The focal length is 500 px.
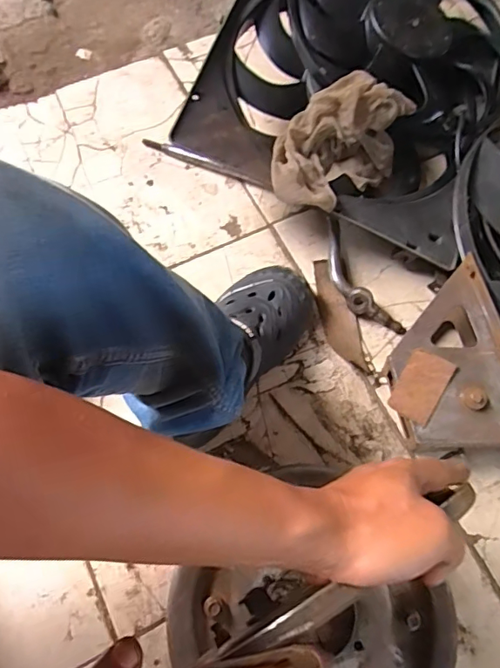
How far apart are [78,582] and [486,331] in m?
0.553

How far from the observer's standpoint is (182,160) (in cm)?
76.6

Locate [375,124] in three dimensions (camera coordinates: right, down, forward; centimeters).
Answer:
(16.3, -27.3, 65.0)

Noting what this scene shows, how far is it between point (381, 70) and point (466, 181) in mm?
208

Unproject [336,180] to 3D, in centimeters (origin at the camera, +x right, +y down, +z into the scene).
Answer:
(12.0, -21.2, 69.0)

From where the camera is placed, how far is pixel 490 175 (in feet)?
2.120

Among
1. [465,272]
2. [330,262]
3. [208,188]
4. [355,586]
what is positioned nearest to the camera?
[355,586]

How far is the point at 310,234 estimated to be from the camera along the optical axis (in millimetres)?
729

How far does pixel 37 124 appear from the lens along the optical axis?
78.7 centimetres

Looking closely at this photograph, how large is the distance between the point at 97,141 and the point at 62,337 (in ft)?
1.927

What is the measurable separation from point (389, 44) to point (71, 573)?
781 millimetres

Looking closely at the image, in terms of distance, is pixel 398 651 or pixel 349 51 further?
pixel 349 51

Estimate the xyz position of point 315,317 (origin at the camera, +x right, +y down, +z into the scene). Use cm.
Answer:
(9.0, -2.2, 68.7)

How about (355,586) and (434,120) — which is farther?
(434,120)

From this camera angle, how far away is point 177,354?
1.414 feet

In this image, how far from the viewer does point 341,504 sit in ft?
0.893

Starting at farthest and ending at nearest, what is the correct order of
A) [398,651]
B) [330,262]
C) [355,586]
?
[330,262]
[398,651]
[355,586]

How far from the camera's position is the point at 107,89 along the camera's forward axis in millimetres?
805

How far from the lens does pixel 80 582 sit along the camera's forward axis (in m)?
0.562

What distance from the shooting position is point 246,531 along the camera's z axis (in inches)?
9.65

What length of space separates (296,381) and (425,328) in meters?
0.174

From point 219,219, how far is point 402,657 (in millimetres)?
589

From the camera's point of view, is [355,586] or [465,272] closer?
[355,586]
